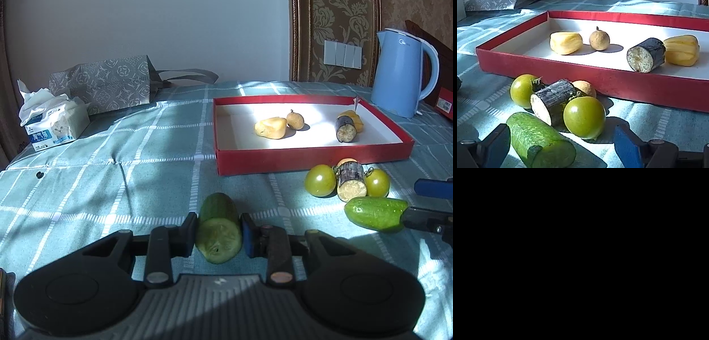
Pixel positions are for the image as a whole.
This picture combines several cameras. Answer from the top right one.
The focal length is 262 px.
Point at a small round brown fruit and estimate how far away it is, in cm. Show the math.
Position in the image: (585, 87)
Opposite edges: (576, 80), (595, 94)
Apparent size = sqrt((595 - 576)^2 + (94 - 80)^2) = 24 px
True size ≈ 2.2 cm
Distance from the camera = focal length * true size / apparent size = 262 * 2.2 / 24 = 24.0 cm
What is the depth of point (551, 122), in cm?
21.7
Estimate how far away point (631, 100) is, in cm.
24.6
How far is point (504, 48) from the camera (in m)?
0.379
